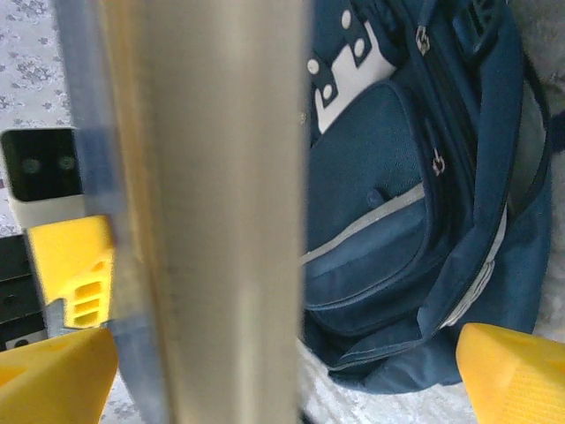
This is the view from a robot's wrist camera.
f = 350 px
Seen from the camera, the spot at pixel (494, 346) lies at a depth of 79 mm.
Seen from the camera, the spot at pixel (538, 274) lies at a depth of 209 mm.
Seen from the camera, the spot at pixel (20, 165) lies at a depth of 191 mm.
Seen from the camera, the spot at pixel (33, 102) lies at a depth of 626 mm.
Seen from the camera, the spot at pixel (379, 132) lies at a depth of 264 mm.
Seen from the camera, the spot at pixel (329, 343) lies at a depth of 356 mm.
